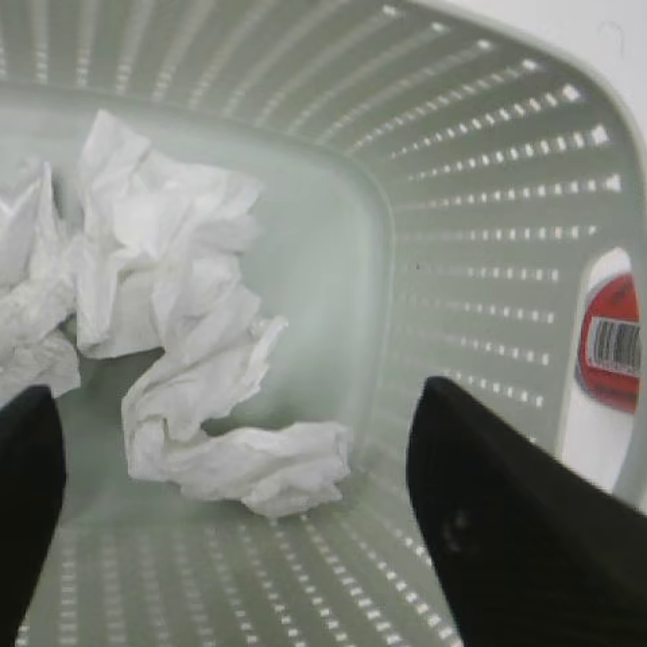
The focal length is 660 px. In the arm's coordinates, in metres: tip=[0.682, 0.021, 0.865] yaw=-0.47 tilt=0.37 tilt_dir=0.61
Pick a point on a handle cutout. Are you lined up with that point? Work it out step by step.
Handle cutout: pixel (615, 343)
Spot straight below the gripper: (190, 358)
Offset right in the image ≈ 0.147 m
Offset up in the image ≈ 0.000 m
Image right, in the arm's axes = (cos(yaw), sin(yaw)) = (cos(-0.47), sin(-0.47)) = (0.892, -0.453)
Image up, in the arm's axes = (-sin(yaw), cos(yaw)) = (0.453, 0.892)
Move = offset right * image right + offset up * image up = 0.147 * (0.892, -0.453) + 0.000 * (0.453, 0.892) = (0.131, -0.067) m
New position = tip + move = (0.682, 0.021) + (0.131, -0.067) = (0.813, -0.046) m
Distance to move = sqrt(0.131^2 + (-0.067)^2) = 0.147 m
Lined up (within 0.02 m)? 0.147 >= 0.02, so no
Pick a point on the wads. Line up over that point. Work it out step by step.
Wads: pixel (177, 324)
Spot straight below the gripper: (190, 358)
Offset right in the image ≈ -0.004 m
Offset up in the image ≈ 0.010 m
Image right, in the arm's axes = (cos(yaw), sin(yaw)) = (cos(-0.47), sin(-0.47)) = (0.892, -0.453)
Image up, in the arm's axes = (-sin(yaw), cos(yaw)) = (0.453, 0.892)
Move = offset right * image right + offset up * image up = -0.004 * (0.892, -0.453) + 0.010 * (0.453, 0.892) = (0.001, 0.011) m
New position = tip + move = (0.682, 0.021) + (0.001, 0.011) = (0.683, 0.032) m
Distance to move = sqrt(0.001^2 + 0.011^2) = 0.011 m
Already lined up (within 0.02 m)? 0.011 < 0.02, so yes
